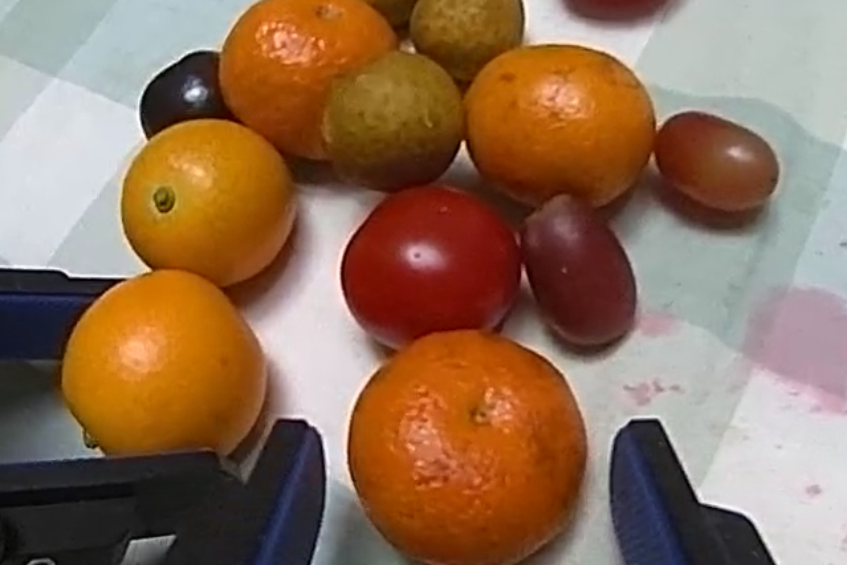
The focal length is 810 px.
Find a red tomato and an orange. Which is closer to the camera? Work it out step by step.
Red tomato: pixel (432, 256), depth ≈ 14.0 cm
Orange: pixel (469, 430), depth ≈ 11.8 cm
Depths: 11.8 < 14.0
Closer to the camera: orange
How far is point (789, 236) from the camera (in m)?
0.15
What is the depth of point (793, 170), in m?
0.16
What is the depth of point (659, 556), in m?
0.09
